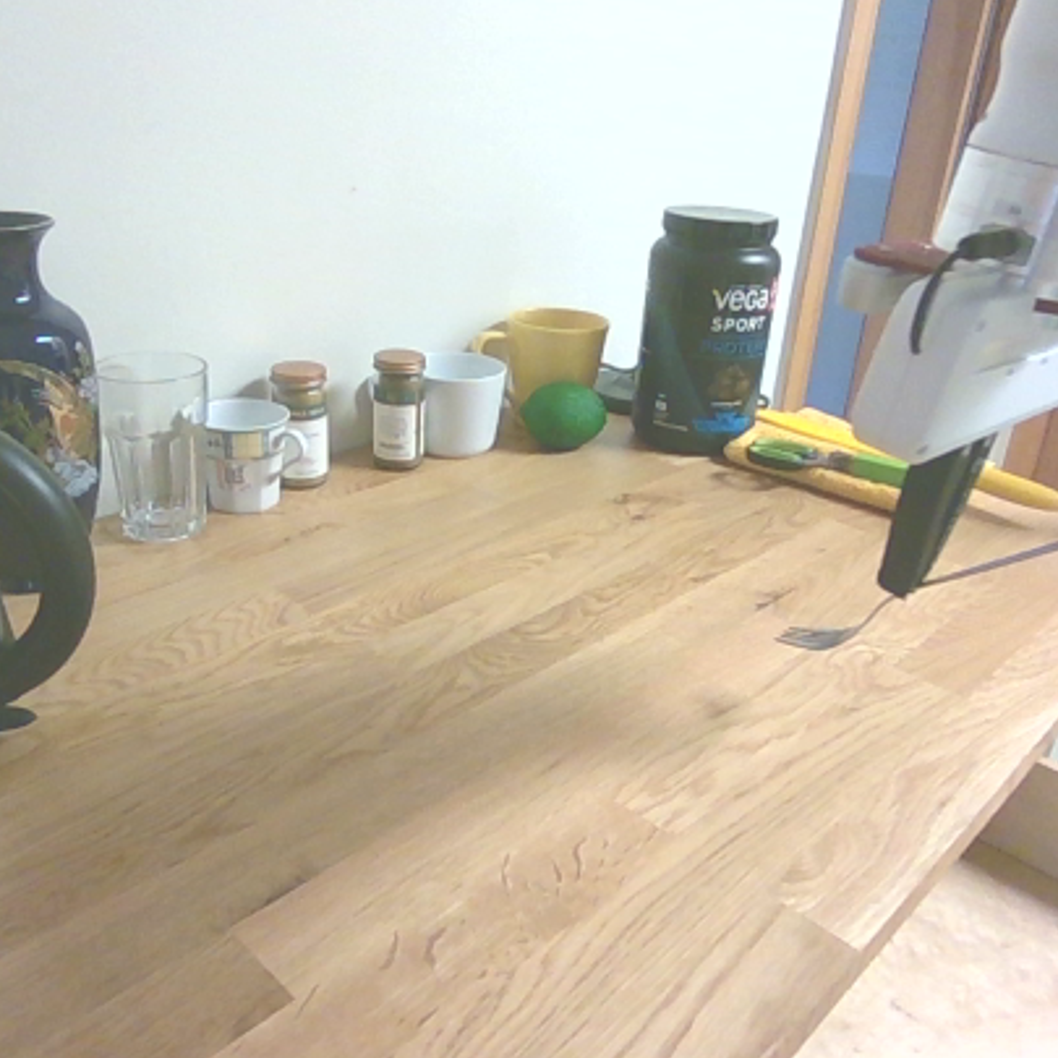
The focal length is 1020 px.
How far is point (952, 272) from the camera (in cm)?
42.2
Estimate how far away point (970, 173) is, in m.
0.459
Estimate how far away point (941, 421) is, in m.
0.447
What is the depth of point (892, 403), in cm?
44.1
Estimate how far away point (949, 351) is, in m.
0.423
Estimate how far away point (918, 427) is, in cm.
43.6
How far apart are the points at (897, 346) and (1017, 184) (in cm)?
8.7
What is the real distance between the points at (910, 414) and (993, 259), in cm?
7.9
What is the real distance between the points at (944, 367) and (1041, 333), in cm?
10.5
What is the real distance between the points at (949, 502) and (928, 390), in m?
0.118
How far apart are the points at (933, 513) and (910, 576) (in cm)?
4.1
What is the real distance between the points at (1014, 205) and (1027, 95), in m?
0.045
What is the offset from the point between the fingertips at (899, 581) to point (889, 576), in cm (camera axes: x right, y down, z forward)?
-0.8, -0.3, -0.4
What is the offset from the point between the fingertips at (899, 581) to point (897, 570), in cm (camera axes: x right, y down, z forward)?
-0.5, -0.6, -0.9
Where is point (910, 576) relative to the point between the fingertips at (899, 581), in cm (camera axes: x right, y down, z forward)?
0.0, -0.4, -1.4
